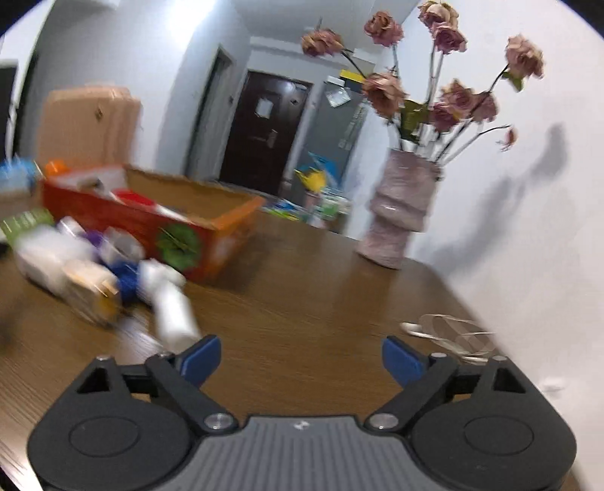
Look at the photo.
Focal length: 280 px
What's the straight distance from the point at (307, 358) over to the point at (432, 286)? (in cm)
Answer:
40.9
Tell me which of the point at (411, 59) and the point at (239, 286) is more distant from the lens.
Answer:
point at (411, 59)
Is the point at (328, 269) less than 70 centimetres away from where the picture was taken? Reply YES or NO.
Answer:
YES
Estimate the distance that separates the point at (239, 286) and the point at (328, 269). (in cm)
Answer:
17.9
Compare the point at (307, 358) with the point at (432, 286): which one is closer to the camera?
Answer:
point at (307, 358)
